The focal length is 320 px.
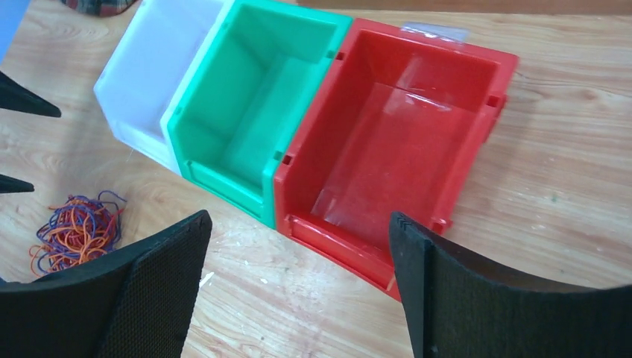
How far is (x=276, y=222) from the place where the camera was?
27.0 cm

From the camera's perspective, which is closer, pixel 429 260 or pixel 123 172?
pixel 429 260

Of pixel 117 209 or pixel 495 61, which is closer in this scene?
pixel 495 61

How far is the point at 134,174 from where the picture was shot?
0.393 meters

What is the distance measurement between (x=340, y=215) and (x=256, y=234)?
0.089 meters

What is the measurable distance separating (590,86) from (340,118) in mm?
200

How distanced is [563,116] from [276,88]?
0.263m

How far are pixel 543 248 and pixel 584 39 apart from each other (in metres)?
0.177

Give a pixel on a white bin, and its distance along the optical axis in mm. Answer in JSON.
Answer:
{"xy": [127, 112], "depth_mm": 365}

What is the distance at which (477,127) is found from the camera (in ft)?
0.656

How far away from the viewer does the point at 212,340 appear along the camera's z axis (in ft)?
1.012

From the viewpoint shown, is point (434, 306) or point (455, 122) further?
point (455, 122)

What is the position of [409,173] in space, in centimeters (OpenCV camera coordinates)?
(8.5, -0.3, 28.2)

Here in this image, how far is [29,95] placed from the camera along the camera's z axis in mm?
332

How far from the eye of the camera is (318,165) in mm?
272

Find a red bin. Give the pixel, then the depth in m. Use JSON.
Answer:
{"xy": [335, 239], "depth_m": 0.247}

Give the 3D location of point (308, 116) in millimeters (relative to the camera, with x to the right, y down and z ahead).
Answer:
(-4, -45, 240)

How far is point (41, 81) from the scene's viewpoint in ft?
1.666

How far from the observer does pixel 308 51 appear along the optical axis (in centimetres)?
31.9

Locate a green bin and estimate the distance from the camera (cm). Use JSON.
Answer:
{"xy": [223, 179], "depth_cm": 29.3}
